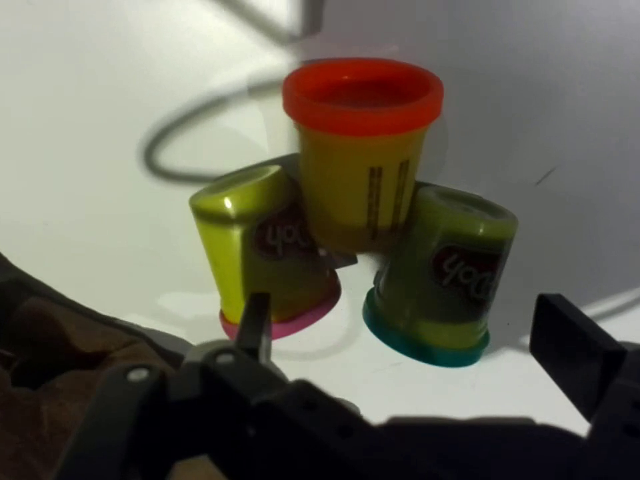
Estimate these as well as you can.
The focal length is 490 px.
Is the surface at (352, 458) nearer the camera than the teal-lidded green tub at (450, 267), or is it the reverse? The surface at (352, 458).
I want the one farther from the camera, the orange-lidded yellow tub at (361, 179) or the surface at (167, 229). The surface at (167, 229).
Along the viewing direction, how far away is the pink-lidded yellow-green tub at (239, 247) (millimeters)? 175 mm.
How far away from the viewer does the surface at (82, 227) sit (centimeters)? 22.1 cm.
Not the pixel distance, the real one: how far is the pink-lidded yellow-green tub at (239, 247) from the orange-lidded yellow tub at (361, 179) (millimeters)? 51 mm.
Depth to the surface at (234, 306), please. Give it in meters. 0.185 m.
